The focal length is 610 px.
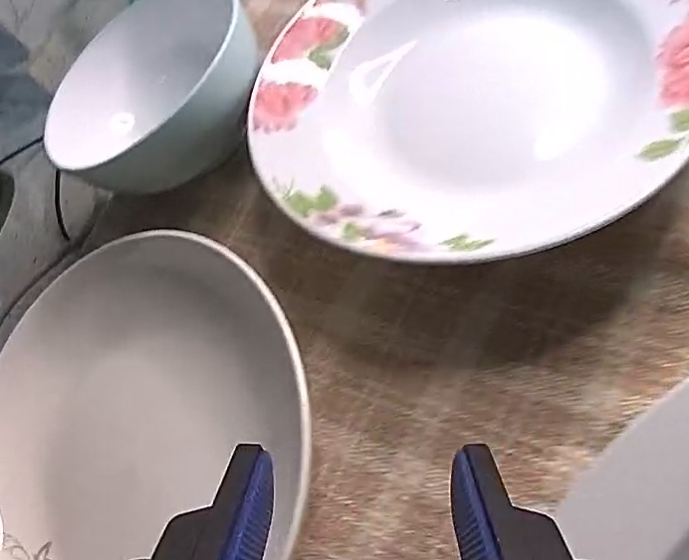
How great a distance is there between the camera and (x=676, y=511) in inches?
4.89

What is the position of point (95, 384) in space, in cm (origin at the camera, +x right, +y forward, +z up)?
(-11.2, 25.6, -4.6)

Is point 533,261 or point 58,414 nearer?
point 533,261

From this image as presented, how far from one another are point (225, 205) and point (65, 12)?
31.9cm

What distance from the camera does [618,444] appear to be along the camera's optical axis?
134 mm

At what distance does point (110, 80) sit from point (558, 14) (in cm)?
21.2

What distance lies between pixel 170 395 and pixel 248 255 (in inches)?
2.57

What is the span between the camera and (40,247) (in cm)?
37.9

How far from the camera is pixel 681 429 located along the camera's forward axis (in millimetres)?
130

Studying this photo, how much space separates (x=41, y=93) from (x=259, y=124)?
0.333m

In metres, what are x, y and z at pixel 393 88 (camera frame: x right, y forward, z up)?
(0.020, 0.245, 0.080)

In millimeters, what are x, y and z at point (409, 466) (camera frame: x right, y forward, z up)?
(20, 183, -57)

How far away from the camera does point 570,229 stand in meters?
0.158

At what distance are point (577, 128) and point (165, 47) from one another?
0.198 metres

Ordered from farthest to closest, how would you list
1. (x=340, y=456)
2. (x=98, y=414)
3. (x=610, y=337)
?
(x=98, y=414), (x=340, y=456), (x=610, y=337)

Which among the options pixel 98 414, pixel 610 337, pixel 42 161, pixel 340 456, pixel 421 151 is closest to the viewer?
pixel 610 337

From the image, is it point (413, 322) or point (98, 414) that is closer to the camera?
point (413, 322)

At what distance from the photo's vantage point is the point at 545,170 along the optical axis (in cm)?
20.0

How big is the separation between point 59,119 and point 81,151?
0.025 meters

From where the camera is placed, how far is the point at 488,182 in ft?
0.683

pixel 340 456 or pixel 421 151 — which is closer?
pixel 340 456

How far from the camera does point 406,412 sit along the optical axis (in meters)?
0.191

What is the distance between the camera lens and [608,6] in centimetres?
20.8
